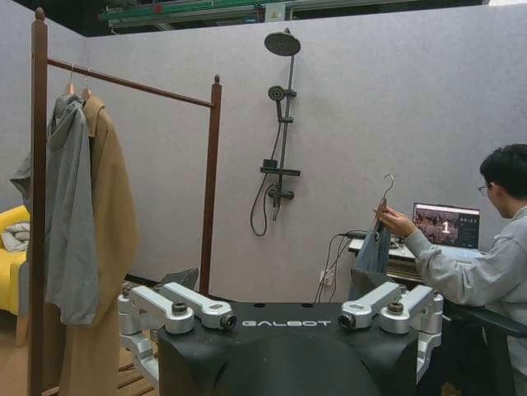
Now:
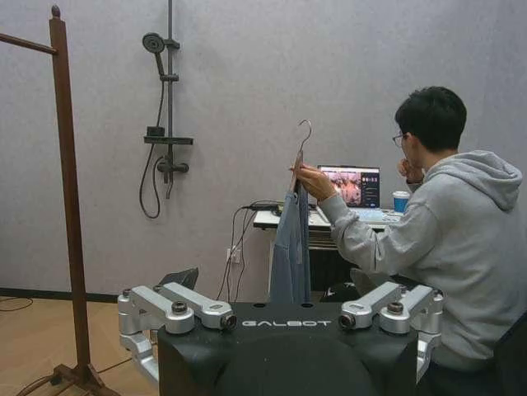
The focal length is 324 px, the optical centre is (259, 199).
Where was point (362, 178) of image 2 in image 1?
[460, 218]
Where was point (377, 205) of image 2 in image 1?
[475, 246]
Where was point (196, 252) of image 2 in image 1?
[293, 270]
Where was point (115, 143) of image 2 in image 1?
[236, 170]
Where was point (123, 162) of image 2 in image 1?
[241, 187]
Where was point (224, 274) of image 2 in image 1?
[316, 294]
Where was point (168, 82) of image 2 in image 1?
[284, 123]
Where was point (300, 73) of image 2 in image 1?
[402, 117]
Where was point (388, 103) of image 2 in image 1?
[494, 147]
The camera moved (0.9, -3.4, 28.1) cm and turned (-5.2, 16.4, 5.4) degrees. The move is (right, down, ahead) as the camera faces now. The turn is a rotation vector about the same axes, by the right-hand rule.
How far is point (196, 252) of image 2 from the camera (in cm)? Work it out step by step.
Match in image 1: (293, 270)
Lens distortion: small
With the camera's turn undone = (293, 270) rotated by (5.2, -16.4, -5.4) degrees = (205, 241)
Shift in y = 241 - 252 = -11 px
Pixels from centre = 241 - 199 = 42 px
Depth = (focal length * move down - pixels from centre * move ahead) / shift = (324 * (-3.4) - 42 * 28.1) / (-11) = (-1101.6 - 1180.2) / (-11) = -2281.8 / (-11) = 207.4 cm
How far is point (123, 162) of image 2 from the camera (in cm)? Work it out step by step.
Match in image 1: (241, 187)
Lens distortion: small
With the camera's turn undone = (241, 187) rotated by (5.2, -16.4, -5.4) degrees = (141, 162)
Shift in x = 141 - 123 = 18 px
Pixels from centre = 141 - 259 = -118 px
Depth = (focal length * move right - pixels from centre * move ahead) / shift = (324 * 0.9 - (-118) * 28.1) / 18 = (291.6 - (-3315.8)) / 18 = 3607.4 / 18 = 200.4 cm
